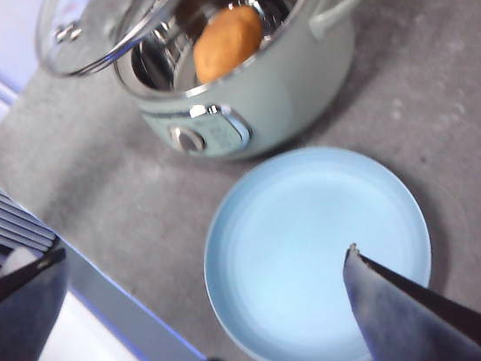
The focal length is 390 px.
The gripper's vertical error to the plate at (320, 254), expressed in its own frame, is 11.9 cm down.
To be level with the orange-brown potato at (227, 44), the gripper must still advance 31.5 cm.
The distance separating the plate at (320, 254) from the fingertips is 25.1 cm.
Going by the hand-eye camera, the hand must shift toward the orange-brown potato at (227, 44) up.
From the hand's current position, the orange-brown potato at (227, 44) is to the right.
